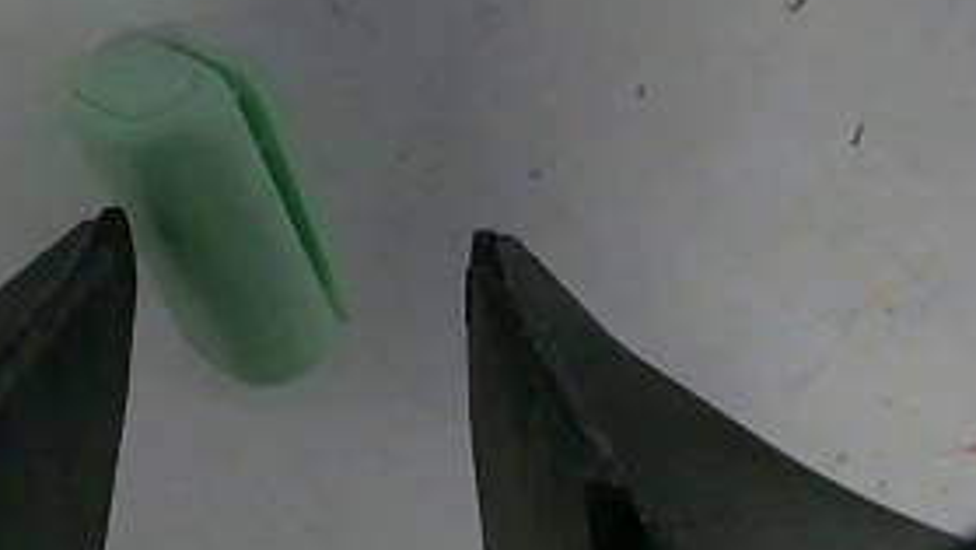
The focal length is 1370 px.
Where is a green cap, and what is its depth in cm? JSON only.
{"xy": [204, 197], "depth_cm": 16.4}
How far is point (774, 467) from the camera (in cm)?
8.6
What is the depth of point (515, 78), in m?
0.17
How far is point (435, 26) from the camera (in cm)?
16.6
